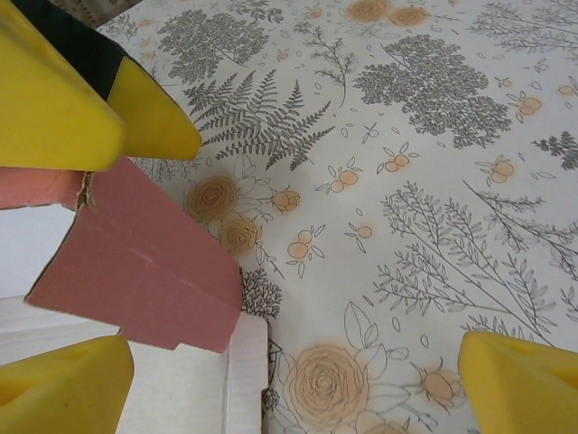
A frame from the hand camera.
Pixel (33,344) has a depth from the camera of 0.227 metres.
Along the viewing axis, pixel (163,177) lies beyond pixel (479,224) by 0.078 metres.
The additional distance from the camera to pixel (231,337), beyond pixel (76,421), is 0.126 metres.
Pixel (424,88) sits 0.265 metres from the camera.
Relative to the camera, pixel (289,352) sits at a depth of 0.189 metres.
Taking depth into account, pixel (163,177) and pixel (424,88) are 0.213 metres apart.
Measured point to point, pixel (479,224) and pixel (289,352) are 0.129 metres apart.
